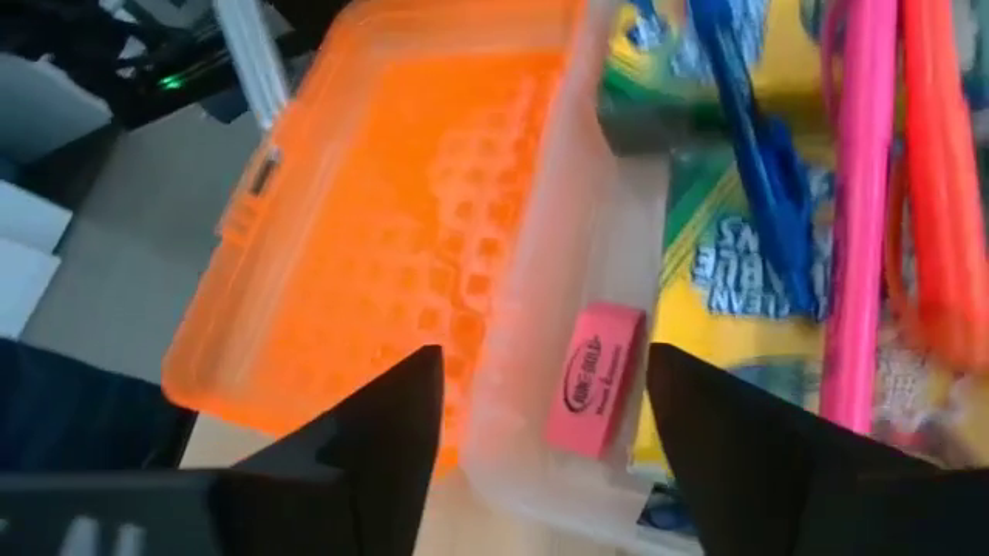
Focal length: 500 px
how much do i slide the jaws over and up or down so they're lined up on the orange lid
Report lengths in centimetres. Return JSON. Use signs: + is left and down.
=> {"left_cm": 5.6, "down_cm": -0.2}
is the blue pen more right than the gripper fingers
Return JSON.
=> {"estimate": true}
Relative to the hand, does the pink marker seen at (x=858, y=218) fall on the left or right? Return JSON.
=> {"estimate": "right"}
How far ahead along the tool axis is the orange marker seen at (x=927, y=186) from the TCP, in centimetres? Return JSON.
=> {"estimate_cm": 1.3}
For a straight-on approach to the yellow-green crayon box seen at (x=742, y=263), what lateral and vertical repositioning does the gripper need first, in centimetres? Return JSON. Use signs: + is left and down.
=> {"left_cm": -5.0, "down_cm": -1.4}
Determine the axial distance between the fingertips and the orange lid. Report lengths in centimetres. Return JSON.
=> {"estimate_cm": 12.3}
